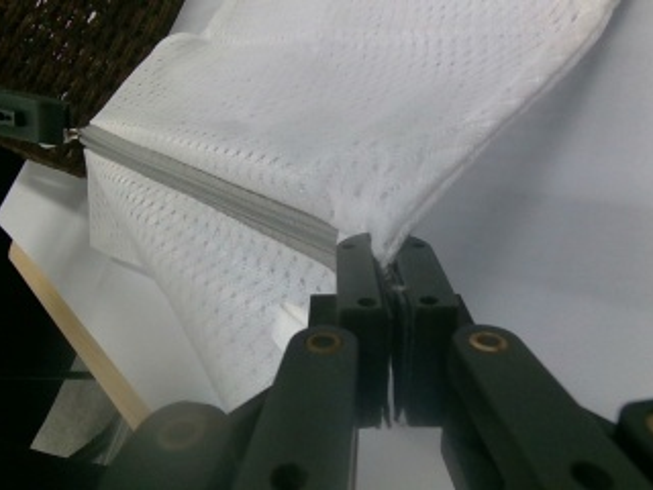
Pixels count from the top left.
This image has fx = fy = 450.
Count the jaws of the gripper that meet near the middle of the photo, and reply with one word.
two
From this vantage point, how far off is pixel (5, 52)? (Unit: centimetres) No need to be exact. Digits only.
34
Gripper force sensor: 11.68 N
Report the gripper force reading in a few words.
11.68 N
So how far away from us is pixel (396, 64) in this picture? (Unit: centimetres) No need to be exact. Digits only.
21
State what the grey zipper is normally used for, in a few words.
opening and closing something
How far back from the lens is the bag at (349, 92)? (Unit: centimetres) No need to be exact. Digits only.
22
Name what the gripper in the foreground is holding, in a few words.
white mesh fabric
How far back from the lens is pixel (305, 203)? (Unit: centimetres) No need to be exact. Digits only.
17
